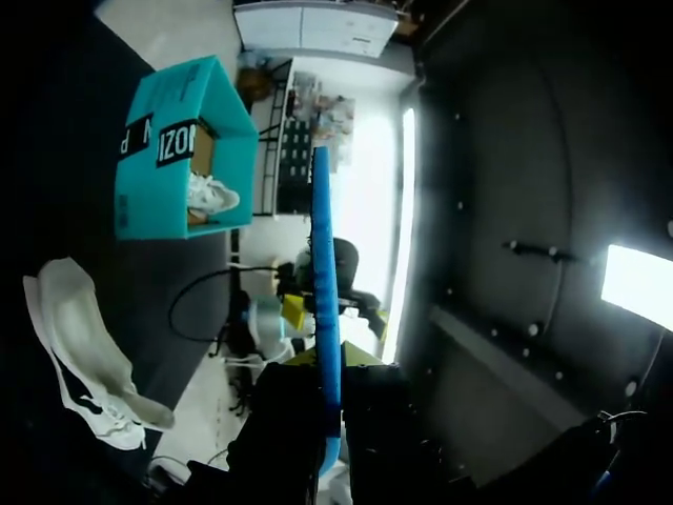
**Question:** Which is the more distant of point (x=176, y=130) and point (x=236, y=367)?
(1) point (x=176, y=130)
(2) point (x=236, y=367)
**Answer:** 2

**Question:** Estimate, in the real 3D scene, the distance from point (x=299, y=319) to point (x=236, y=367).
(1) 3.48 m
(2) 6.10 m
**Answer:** 1

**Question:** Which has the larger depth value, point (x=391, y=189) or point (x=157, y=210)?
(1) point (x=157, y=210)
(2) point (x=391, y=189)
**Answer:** 2

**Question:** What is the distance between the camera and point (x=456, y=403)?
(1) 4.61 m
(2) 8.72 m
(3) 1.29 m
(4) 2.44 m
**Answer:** 4

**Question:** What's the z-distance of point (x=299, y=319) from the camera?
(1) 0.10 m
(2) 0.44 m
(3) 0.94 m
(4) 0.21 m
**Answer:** 4

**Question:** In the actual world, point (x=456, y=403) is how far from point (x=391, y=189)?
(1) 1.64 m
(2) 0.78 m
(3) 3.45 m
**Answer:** 3

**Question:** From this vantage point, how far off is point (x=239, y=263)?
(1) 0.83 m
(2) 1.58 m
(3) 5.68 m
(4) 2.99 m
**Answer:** 4

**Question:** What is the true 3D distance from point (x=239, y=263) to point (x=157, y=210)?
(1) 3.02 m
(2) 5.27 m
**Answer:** 1

